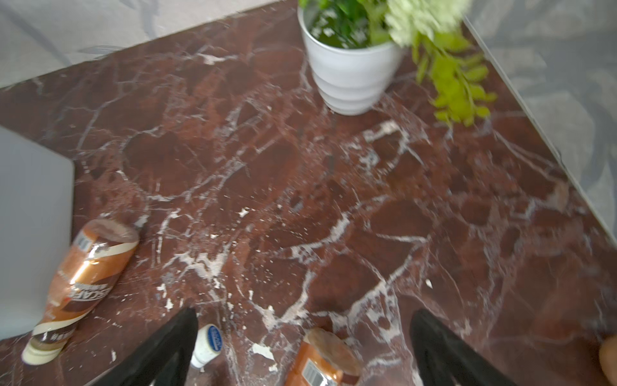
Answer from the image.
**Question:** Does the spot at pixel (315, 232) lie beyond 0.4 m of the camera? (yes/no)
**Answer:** No.

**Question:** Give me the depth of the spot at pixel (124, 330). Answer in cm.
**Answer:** Estimated at 27.5 cm.

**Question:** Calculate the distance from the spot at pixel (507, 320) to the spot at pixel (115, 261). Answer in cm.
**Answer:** roughly 44.5 cm

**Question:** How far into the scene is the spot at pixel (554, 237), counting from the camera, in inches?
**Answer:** Estimated at 9.6 in.

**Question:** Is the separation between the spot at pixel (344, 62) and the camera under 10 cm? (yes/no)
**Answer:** No.

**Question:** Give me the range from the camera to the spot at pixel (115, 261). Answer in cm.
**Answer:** The spot at pixel (115, 261) sits about 26.5 cm away.

